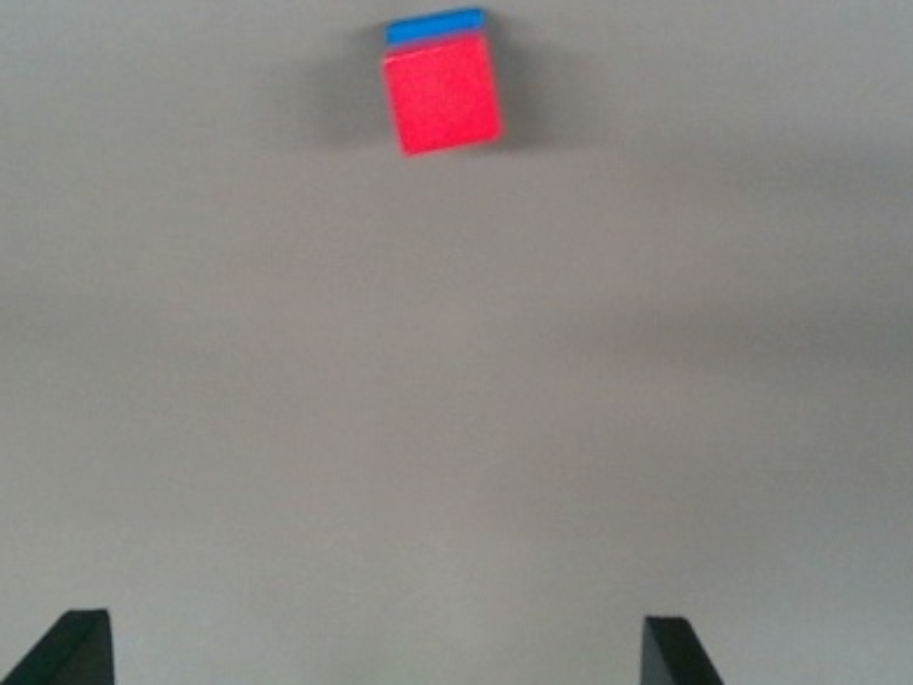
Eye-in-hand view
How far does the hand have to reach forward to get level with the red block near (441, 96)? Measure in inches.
11.1
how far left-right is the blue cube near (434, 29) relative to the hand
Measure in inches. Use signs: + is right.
+0.3
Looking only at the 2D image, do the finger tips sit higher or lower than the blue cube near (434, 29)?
lower
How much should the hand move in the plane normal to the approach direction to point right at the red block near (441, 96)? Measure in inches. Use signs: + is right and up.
(+0.4, +5.1)
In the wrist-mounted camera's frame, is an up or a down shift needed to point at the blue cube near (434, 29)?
up
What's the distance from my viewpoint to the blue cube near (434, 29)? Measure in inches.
17.9
